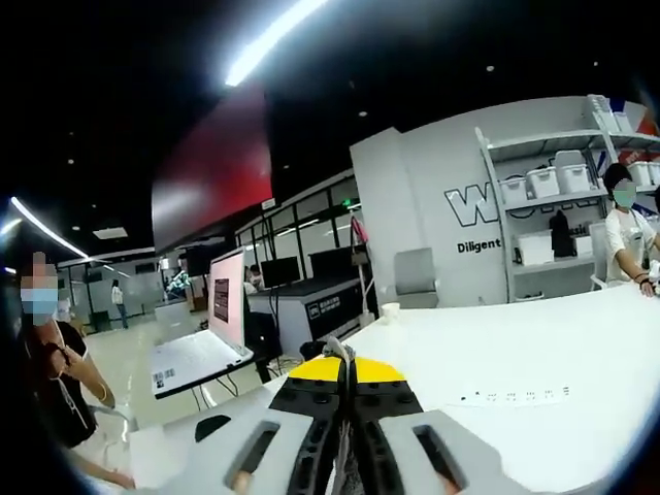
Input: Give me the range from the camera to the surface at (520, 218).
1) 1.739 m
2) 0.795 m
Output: 1) 1.739 m
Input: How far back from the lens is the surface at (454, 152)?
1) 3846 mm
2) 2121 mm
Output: 2) 2121 mm
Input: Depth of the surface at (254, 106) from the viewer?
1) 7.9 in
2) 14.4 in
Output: 2) 14.4 in
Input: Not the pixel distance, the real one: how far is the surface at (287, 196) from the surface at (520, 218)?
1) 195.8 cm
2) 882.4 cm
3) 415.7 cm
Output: 3) 415.7 cm
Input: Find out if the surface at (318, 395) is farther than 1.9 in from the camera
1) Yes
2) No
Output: 1) Yes
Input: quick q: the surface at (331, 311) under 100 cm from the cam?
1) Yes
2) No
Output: 2) No
